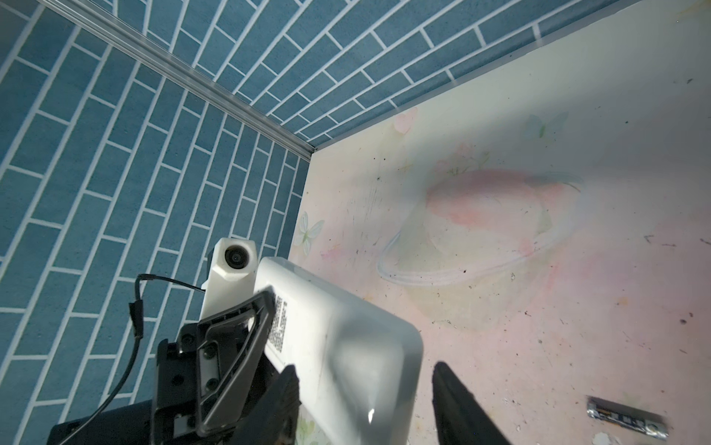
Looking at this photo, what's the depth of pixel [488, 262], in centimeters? The depth is 29.9 centimeters.
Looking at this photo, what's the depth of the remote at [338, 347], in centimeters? The depth is 9.9 centimeters.
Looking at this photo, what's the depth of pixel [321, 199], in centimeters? The depth is 59.1 centimeters.
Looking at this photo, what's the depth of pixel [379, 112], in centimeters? The depth is 55.3 centimeters.
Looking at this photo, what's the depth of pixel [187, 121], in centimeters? The depth is 54.0 centimeters.
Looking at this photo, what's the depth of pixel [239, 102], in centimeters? The depth is 59.3 centimeters.
